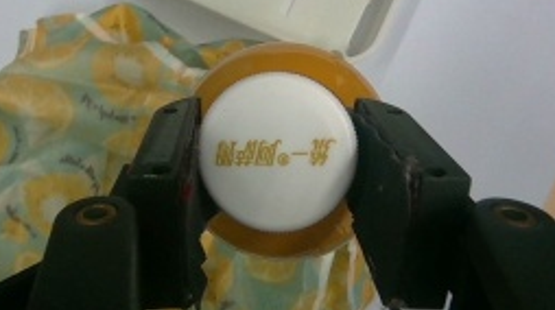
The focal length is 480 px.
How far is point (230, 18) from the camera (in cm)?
34.1
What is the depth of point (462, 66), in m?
0.355
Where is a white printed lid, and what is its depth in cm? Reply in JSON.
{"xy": [276, 145], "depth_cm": 9.5}
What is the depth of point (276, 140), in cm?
9.5
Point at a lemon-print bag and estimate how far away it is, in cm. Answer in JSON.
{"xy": [44, 140], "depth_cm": 30.1}
